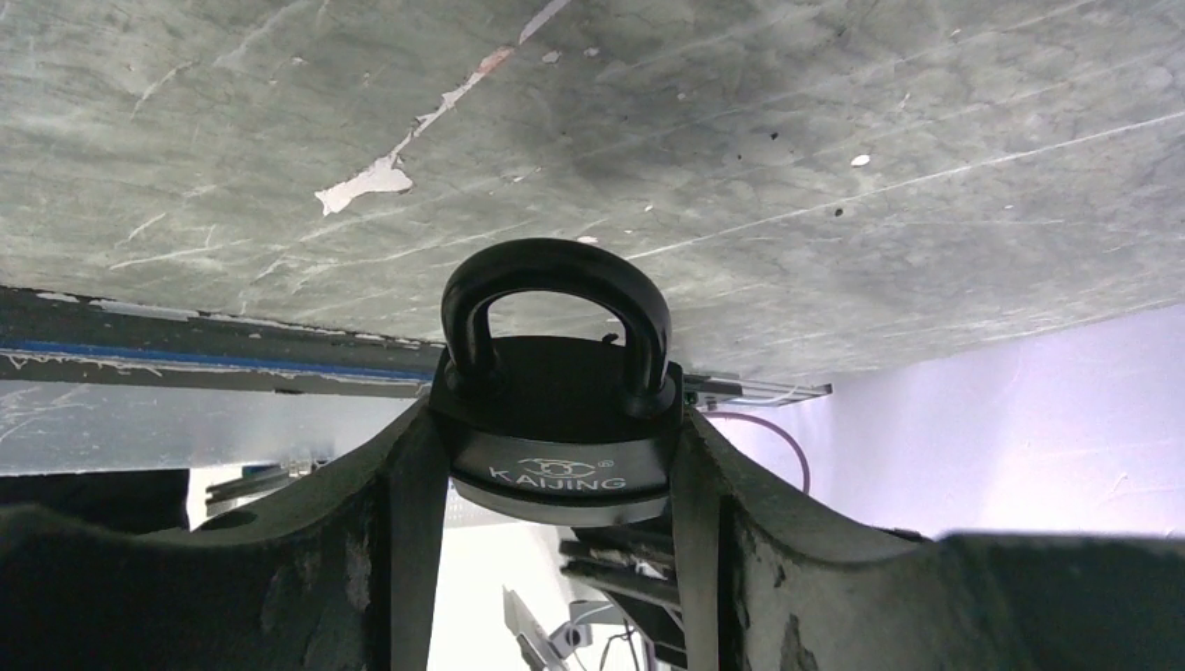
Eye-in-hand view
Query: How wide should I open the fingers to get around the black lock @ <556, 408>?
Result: Around 0.055 m
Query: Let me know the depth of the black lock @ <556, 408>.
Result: Around 0.132 m
